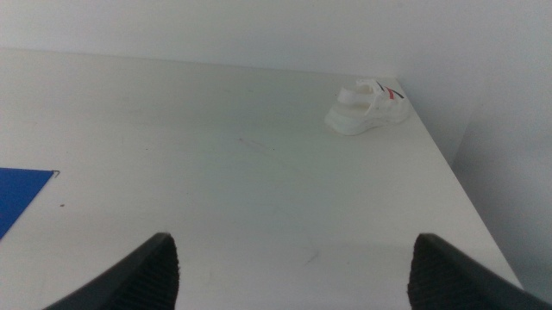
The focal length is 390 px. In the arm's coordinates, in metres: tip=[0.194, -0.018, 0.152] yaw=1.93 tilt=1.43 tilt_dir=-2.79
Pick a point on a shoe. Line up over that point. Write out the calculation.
Shoe: pixel (371, 107)
Where the gripper would land: below the image
Gap right in the image ≈ 0.109 m
Gap up in the image ≈ 0.354 m
Image right, in the arm's axes = (cos(yaw), sin(yaw)) = (cos(1.93), sin(1.93)) = (-0.352, 0.936)
Image up, in the arm's axes = (-sin(yaw), cos(yaw)) = (-0.936, -0.352)
Move = gap right × image right + gap up × image up = 0.109 × (-0.352, 0.936) + 0.354 × (-0.936, -0.352) = (-0.370, -0.023) m
Goal = tip + move = (0.194, -0.018) + (-0.370, -0.023) = (-0.176, -0.041) m
Length of the move = √((-0.370)² + (-0.023)²) = 0.371 m
Lined up before the move (within 0.02 m)? 0.371 ≥ 0.02, so no
